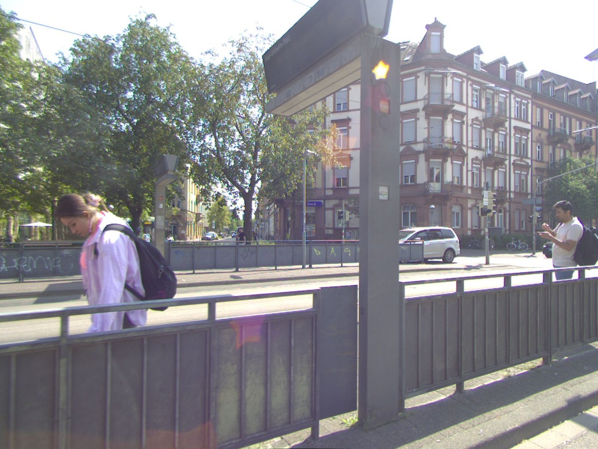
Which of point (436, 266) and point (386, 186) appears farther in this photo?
point (436, 266)

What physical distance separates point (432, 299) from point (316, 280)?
3844 mm

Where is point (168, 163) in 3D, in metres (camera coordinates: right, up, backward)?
(-3.43, 1.54, -9.76)

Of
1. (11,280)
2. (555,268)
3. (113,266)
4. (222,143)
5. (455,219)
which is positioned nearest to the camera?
(113,266)

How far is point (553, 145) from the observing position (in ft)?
137

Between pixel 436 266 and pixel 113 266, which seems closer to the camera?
pixel 113 266

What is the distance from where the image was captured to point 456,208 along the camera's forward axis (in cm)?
3332

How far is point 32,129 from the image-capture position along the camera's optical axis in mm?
16388

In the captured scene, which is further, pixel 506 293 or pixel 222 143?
pixel 222 143

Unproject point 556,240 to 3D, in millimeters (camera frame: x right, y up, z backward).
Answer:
(3614, -211, -5072)

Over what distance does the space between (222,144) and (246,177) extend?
3495 millimetres

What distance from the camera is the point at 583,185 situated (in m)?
35.0

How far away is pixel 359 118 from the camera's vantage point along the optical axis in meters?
2.56

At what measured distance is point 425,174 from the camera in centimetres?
3207

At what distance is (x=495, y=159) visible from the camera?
116 feet

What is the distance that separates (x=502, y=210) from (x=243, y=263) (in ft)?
109

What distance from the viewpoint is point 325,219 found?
36.2 m

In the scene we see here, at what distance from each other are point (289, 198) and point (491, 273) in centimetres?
2519

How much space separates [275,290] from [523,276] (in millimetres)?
8259

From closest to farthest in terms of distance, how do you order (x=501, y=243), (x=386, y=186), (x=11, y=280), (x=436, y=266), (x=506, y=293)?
1. (x=386, y=186)
2. (x=506, y=293)
3. (x=11, y=280)
4. (x=436, y=266)
5. (x=501, y=243)

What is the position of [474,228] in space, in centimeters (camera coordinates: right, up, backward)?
(1654, -35, -3427)

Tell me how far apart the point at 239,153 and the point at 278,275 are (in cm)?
1227

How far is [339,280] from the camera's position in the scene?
10830 millimetres
